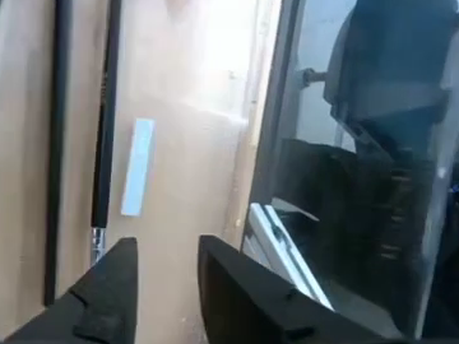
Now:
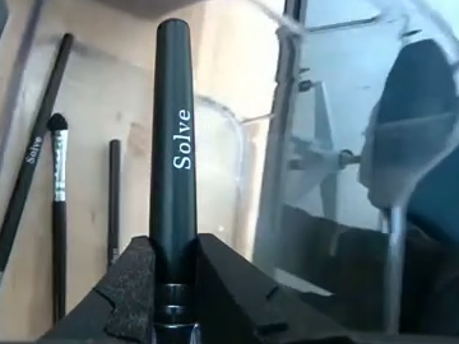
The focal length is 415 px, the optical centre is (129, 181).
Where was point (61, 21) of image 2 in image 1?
out of view
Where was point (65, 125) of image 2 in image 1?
out of view
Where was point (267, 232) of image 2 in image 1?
[282, 87]
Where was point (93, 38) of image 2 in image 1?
out of view
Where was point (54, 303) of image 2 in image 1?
[52, 137]
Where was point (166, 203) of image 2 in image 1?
moved
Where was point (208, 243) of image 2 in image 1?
on the gripper
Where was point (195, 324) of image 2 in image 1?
on the gripper
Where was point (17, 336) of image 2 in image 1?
[8, 174]
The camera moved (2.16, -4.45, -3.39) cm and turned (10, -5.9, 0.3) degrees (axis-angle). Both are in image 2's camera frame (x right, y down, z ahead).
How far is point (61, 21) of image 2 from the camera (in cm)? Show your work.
Match in image 1: out of view, so can't triangulate
Depth ≈ 19.0 cm
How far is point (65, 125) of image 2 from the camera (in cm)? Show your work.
Match in image 1: out of view, so can't triangulate
Depth ≈ 18.8 cm
